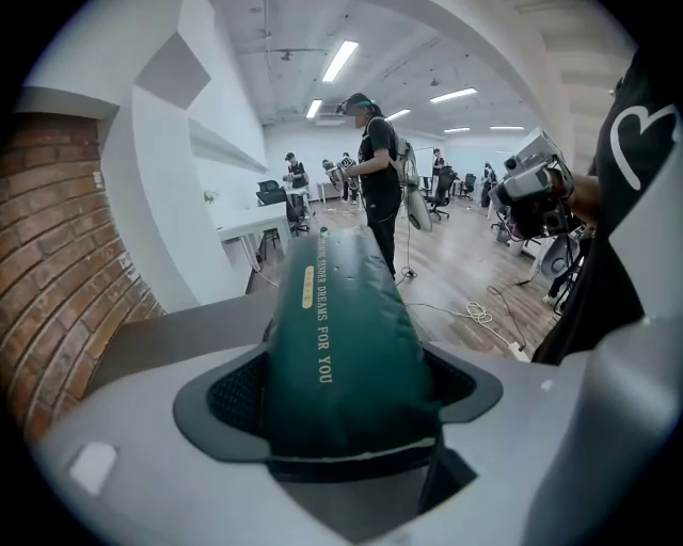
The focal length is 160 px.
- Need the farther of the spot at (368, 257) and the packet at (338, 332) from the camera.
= spot at (368, 257)
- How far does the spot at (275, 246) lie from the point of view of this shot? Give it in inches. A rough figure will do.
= 99
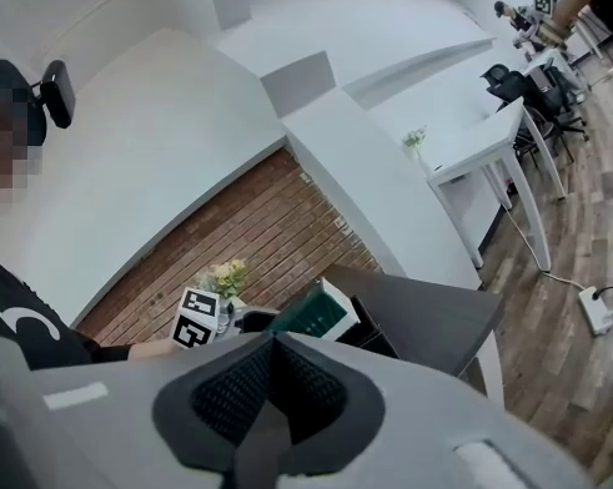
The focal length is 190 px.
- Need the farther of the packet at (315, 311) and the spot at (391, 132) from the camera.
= spot at (391, 132)
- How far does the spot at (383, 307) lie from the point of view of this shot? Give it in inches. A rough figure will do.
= 16
